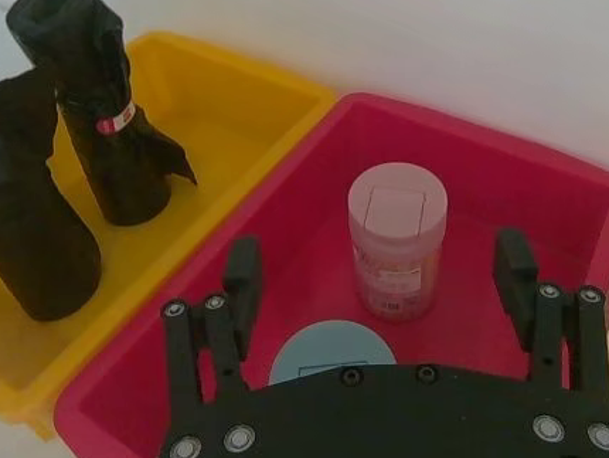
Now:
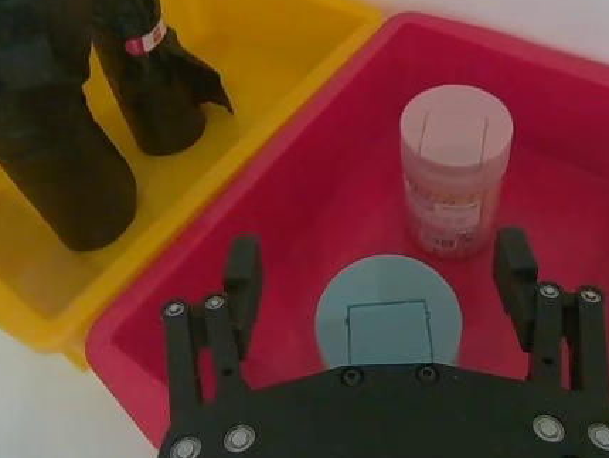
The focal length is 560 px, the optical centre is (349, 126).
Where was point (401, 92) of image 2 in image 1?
[350, 168]
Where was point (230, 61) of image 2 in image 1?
[194, 137]
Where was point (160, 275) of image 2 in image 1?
[127, 344]
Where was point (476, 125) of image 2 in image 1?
[415, 199]
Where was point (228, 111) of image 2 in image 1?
[192, 183]
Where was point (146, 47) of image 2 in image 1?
[116, 127]
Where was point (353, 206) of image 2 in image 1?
[308, 273]
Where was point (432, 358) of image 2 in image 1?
hidden
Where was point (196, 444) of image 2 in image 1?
on the gripper
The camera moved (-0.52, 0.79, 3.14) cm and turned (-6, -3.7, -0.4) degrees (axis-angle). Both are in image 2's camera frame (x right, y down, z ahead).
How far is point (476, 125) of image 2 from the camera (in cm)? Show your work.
Match in image 1: (415, 199)
Lens distortion: small
Without the rotation = (415, 199) rotated by (6, 3.7, 0.4) degrees = (451, 141)
Disparity in x = 451 − 476 = -25 px
Pixels from centre = 451 − 349 = 102 px
Depth = (focal length × move right − pixels from centre × move ahead) / disparity = (560 × (-0.52) − 102 × 3.14) / (-25) = (-291.2 − 320.28) / (-25) = -611.48 / (-25) = 24.5 cm
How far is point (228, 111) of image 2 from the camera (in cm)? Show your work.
Match in image 1: (192, 183)
Lens distortion: small
Without the rotation = (192, 183) rotated by (6, 3.7, 0.4) degrees = (231, 123)
Disparity in y = 123 − 111 = 12 px
Pixels from centre = 123 − 126 = -3 px
Depth = (focal length × move down − pixels from centre × move ahead) / disparity = (560 × 0.79 − (-3) × 3.14) / 12 = (442.4 − (-9.42)) / 12 = 451.82 / 12 = 37.7 cm
